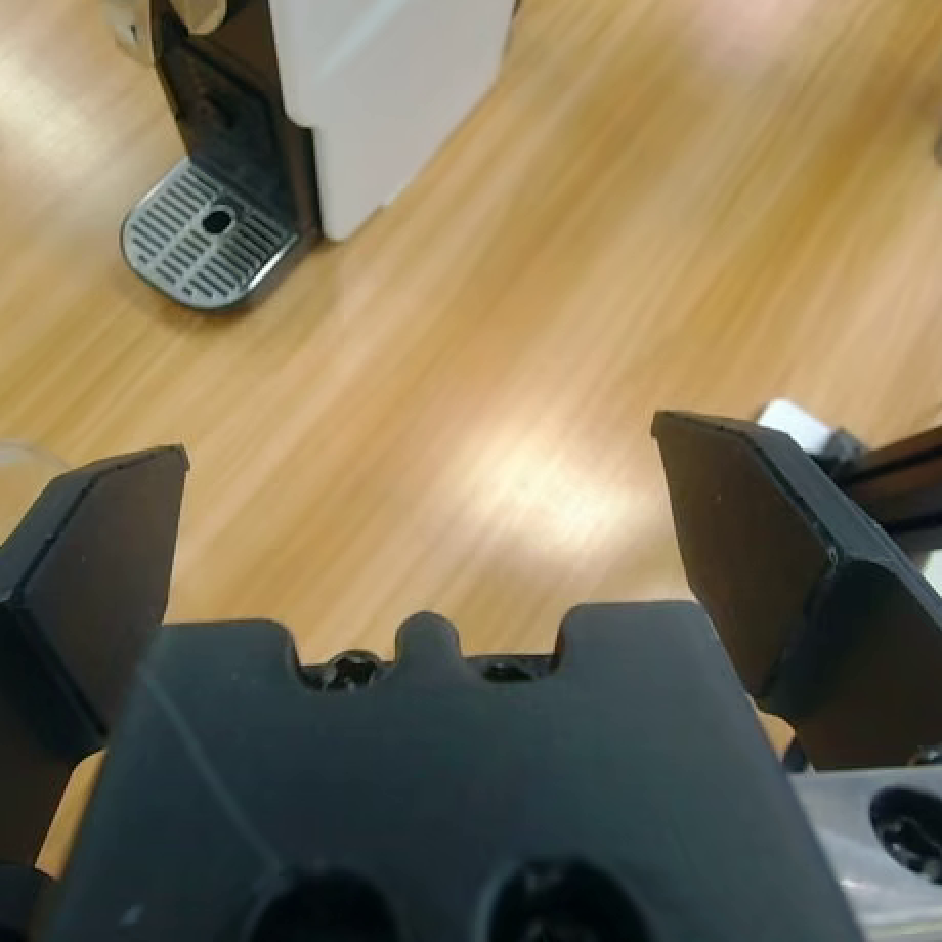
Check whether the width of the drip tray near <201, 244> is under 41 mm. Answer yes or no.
no
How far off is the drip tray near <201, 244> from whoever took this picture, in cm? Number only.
33.8
